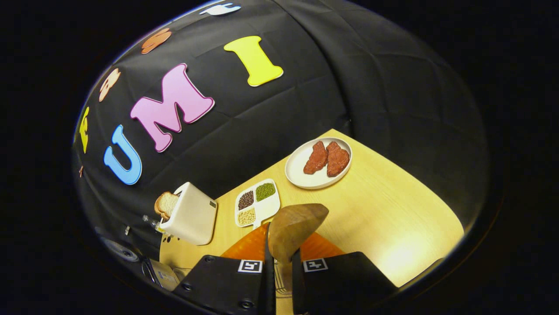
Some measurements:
the spot at pixel [318, 148] z-depth ... 46 cm
the spot at pixel [213, 209] z-depth ... 47 cm
the spot at pixel [287, 168] z-depth ... 45 cm
the wooden spoon at [291, 230] z-depth ... 7 cm
the spot at pixel [381, 132] z-depth ... 61 cm
the spot at pixel [374, 176] z-depth ... 28 cm
